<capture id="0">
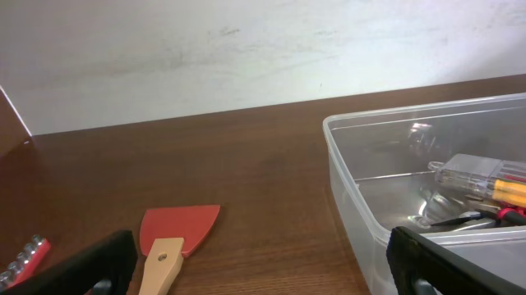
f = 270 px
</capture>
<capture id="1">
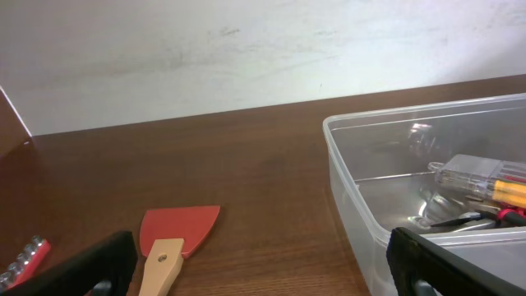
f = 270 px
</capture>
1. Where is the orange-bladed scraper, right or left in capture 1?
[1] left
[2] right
[1]
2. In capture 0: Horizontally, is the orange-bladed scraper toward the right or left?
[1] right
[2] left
[2]
